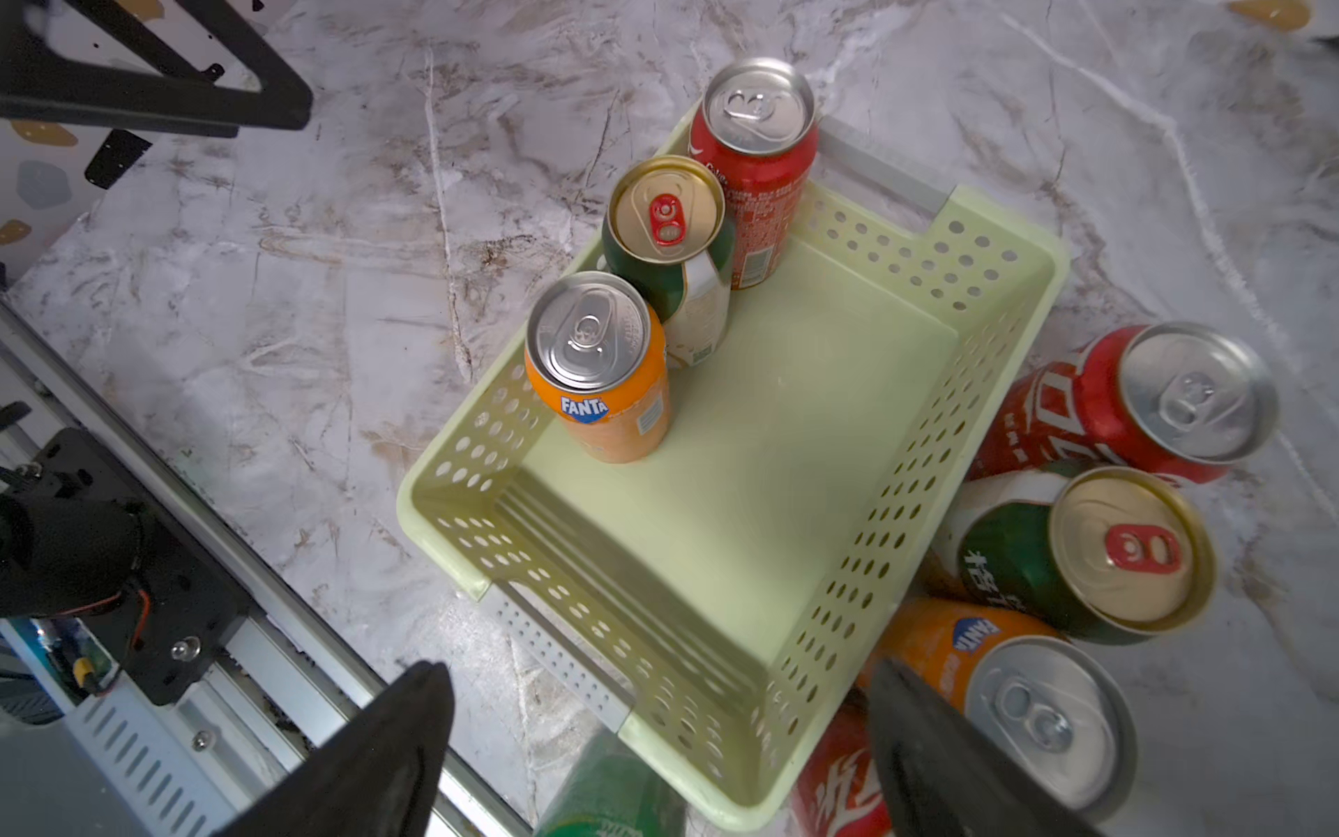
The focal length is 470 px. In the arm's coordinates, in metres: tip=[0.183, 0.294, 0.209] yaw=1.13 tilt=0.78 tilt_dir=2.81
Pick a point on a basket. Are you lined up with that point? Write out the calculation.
Basket: pixel (699, 577)
Where the gripper would land if it went straight down: (696, 615)
Offset right in the image: about 0.002 m
Offset up in the image: about 0.020 m
Image right, in the arm's axes = (cos(yaw), sin(yaw)) = (cos(1.13), sin(1.13)) = (0.427, 0.904)
Image up, in the arm's axes = (-sin(yaw), cos(yaw)) = (-0.904, 0.427)
Move = offset right * image right + offset up * image up = 0.002 * (0.427, 0.904) + 0.020 * (-0.904, 0.427) = (-0.017, 0.010) m
Goal = tip + move = (0.183, 0.294) + (-0.017, 0.010) = (0.166, 0.304) m
Length of the move = sqrt((-0.017)^2 + 0.010^2) = 0.01972 m
Lined up (within 0.02 m)? 0.01972 < 0.02, so yes
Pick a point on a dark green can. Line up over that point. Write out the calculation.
Dark green can: pixel (1090, 550)
Where the gripper would land if it went straight down: (696, 615)
Offset right in the image: about 0.146 m
Offset up in the image: about 0.029 m
Image right, in the arm's axes = (cos(yaw), sin(yaw)) = (cos(1.13), sin(1.13)) = (0.427, 0.904)
Image up, in the arm's axes = (-sin(yaw), cos(yaw)) = (-0.904, 0.427)
Move = offset right * image right + offset up * image up = 0.146 * (0.427, 0.904) + 0.029 * (-0.904, 0.427) = (0.036, 0.144) m
Goal = tip + move = (0.183, 0.294) + (0.036, 0.144) = (0.219, 0.438) m
Length of the move = sqrt(0.036^2 + 0.144^2) = 0.148 m
Lined up before the move (within 0.02 m)? 0.148 >= 0.02, so no
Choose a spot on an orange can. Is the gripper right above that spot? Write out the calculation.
Orange can: pixel (593, 329)
Where the gripper would land if it went straight down: (696, 615)
Offset right in the image: about -0.039 m
Offset up in the image: about 0.114 m
Image right, in the arm's axes = (cos(yaw), sin(yaw)) = (cos(1.13), sin(1.13)) = (0.427, 0.904)
Image up, in the arm's axes = (-sin(yaw), cos(yaw)) = (-0.904, 0.427)
Move = offset right * image right + offset up * image up = -0.039 * (0.427, 0.904) + 0.114 * (-0.904, 0.427) = (-0.120, 0.013) m
Goal = tip + move = (0.183, 0.294) + (-0.120, 0.013) = (0.063, 0.307) m
Length of the move = sqrt((-0.120)^2 + 0.013^2) = 0.121 m
Lined up (within 0.02 m)? 0.121 >= 0.02, so no
